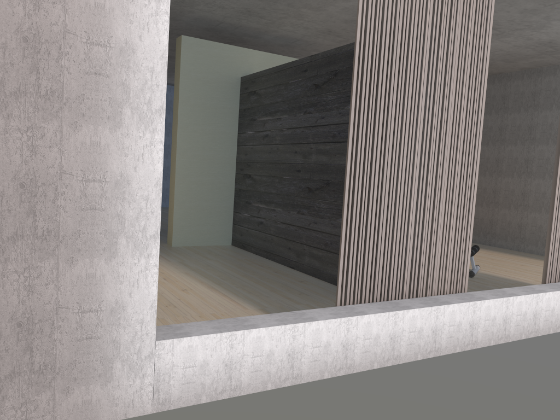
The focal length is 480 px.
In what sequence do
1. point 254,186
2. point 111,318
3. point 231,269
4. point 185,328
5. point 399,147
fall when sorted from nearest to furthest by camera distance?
1. point 111,318
2. point 185,328
3. point 399,147
4. point 231,269
5. point 254,186

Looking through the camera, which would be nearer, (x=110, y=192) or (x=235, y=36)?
(x=110, y=192)

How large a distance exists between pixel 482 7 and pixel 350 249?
1.81 m

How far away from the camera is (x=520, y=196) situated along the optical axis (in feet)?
24.3

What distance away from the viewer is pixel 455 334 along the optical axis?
297cm

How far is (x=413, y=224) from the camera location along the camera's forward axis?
9.79ft

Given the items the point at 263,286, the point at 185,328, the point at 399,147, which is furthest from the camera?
the point at 263,286

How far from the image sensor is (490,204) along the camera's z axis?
25.8ft

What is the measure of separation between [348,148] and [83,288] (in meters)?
1.54

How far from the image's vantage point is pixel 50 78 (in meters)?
1.71

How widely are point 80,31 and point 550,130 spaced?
7062 millimetres

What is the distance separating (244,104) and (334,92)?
1.88m

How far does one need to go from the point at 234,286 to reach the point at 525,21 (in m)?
4.18

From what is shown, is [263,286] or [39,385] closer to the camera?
[39,385]

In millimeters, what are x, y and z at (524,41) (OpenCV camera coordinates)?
(3000, -2066, 5959)

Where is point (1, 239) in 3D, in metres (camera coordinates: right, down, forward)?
(-0.97, 0.10, 1.68)

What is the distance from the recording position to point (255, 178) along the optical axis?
5.74 meters

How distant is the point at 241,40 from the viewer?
6.74m

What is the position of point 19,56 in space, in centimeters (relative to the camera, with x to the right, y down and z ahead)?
(-89, -52, 166)

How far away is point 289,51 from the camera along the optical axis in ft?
23.6

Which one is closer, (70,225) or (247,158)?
(70,225)

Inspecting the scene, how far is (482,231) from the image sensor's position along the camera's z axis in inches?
315

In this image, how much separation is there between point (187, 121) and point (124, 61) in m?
4.07
